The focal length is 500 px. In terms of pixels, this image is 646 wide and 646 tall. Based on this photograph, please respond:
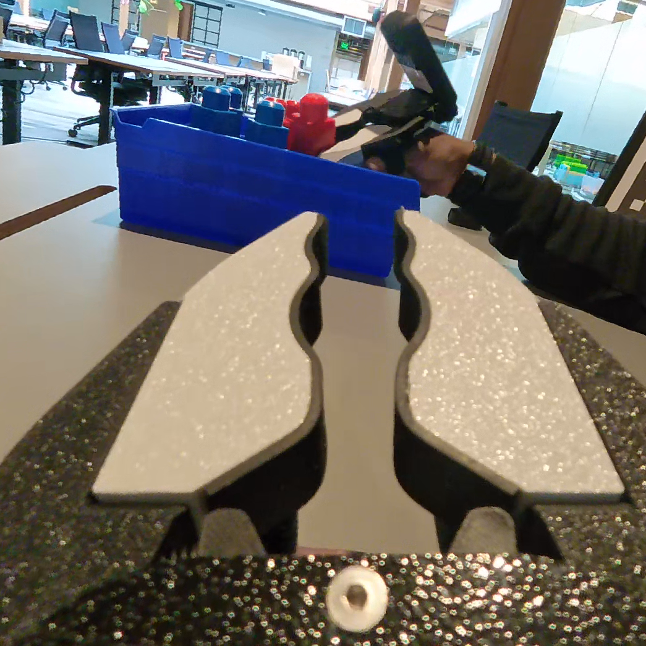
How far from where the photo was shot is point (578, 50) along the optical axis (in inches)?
144.66

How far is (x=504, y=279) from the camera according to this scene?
0.328 ft

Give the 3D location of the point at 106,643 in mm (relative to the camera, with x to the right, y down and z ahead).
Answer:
(-20, 29, 53)

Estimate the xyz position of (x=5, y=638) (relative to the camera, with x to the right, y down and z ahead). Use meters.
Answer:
(-0.031, 0.031, 0.057)

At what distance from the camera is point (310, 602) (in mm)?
54

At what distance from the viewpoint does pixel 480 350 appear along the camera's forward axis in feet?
0.278

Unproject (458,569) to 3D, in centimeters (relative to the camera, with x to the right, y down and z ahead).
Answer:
(1.5, 2.5, 5.5)

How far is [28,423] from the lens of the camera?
0.776ft

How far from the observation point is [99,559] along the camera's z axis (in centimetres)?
6.3

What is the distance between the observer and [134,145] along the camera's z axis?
17.30 inches

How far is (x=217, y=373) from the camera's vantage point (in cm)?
8.4

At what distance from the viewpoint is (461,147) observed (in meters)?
0.511
